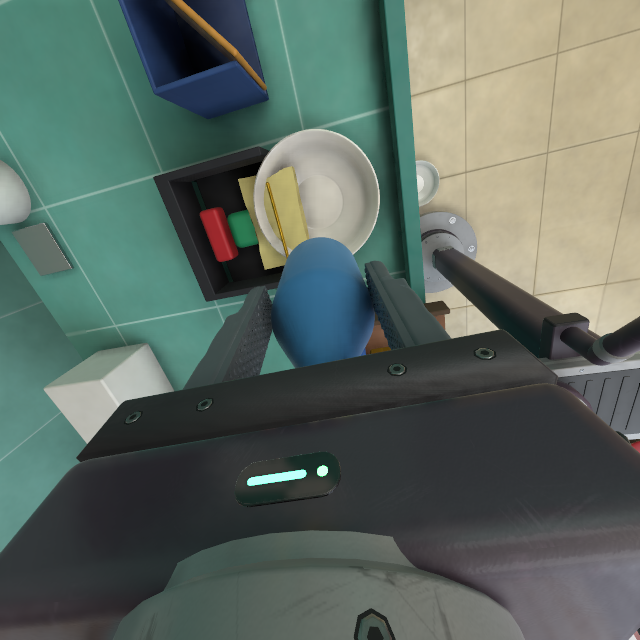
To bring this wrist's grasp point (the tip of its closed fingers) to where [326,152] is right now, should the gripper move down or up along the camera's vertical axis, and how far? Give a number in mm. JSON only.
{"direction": "up", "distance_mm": 204}

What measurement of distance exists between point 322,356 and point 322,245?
0.371 feet

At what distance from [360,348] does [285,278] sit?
2.61 inches

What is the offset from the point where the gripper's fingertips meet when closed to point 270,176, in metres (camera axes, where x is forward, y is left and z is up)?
(0.194, 0.066, 0.176)

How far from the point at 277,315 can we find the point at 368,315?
0.052m

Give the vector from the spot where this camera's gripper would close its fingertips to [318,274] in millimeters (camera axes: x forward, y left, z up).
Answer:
(-28, 0, 6)

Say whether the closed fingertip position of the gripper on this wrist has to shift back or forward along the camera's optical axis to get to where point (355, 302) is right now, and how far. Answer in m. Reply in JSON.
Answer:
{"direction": "back", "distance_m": 0.033}

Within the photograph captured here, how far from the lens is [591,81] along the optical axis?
977 millimetres

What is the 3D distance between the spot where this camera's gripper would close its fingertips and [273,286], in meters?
0.243

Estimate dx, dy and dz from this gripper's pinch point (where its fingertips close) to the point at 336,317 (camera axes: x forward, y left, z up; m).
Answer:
(-0.046, -0.009, -0.018)

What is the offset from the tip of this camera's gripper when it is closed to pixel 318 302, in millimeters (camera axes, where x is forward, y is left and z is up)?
(-41, 0, -10)

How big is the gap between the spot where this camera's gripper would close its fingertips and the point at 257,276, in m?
0.305

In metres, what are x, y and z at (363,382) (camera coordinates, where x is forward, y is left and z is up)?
(0.067, -0.010, -0.015)

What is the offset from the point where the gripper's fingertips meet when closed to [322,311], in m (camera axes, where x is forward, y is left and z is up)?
(-0.045, -0.002, -0.015)

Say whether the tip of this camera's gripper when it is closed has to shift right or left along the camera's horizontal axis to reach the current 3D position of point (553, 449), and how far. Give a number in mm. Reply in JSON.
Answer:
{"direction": "right", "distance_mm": 38}

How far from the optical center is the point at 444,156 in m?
1.112

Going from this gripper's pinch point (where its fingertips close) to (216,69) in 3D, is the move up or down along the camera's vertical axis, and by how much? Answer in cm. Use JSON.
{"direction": "up", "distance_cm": 21.6}

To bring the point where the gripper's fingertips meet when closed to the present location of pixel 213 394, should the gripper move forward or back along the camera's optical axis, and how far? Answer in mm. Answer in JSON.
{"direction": "back", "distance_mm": 108}

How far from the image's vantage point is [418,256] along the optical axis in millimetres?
403

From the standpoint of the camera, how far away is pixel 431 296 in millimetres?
1369
